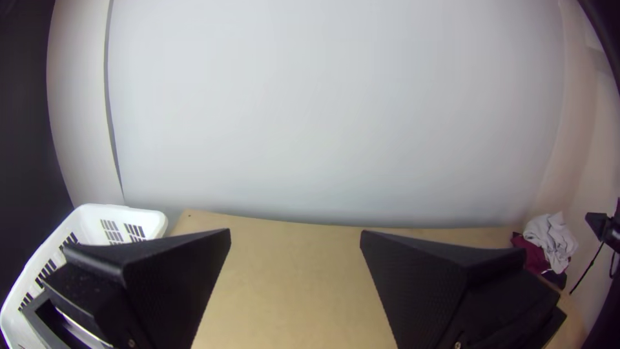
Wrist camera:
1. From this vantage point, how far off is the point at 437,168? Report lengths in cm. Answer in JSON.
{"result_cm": 56.4}
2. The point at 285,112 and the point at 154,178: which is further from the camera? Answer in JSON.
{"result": "point at 154,178"}
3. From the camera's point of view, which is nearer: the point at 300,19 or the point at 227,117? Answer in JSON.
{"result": "point at 300,19"}
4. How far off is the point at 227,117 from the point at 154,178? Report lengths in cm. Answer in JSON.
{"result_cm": 34.1}
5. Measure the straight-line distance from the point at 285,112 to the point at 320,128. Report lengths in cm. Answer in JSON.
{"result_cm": 9.3}
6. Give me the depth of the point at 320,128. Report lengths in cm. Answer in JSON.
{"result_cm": 53.7}
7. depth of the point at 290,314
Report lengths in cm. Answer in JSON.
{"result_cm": 31.2}
